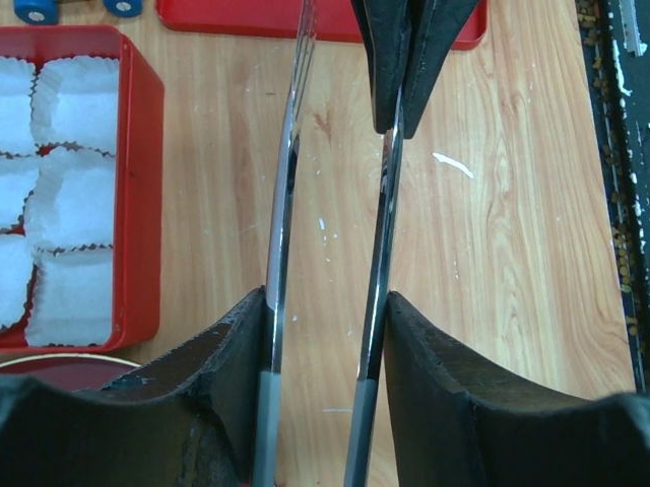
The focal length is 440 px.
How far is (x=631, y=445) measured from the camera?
35mm

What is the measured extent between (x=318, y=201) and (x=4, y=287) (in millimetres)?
228

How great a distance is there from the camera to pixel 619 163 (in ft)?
1.078

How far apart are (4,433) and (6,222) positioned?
1.087 feet

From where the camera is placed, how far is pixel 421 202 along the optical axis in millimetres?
322

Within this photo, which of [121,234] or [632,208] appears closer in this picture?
[121,234]

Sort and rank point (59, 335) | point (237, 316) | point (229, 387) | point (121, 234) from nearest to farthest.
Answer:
point (229, 387) < point (237, 316) < point (121, 234) < point (59, 335)

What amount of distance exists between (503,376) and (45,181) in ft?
1.061

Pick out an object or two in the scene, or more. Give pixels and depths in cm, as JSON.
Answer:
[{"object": "counter", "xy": [501, 255], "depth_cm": 31.7}]

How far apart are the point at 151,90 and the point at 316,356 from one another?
0.722ft

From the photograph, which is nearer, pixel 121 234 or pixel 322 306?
pixel 121 234

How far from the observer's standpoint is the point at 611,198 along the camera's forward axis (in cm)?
32.7

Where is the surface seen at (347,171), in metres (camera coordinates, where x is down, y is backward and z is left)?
(-0.053, -0.324, -0.017)

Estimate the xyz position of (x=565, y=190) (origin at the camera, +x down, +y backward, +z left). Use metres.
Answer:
(-0.039, -0.322, -0.178)

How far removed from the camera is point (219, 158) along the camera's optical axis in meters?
0.326

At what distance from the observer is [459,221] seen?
0.320 metres

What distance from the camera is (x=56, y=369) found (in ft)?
0.992

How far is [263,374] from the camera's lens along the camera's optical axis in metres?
0.128
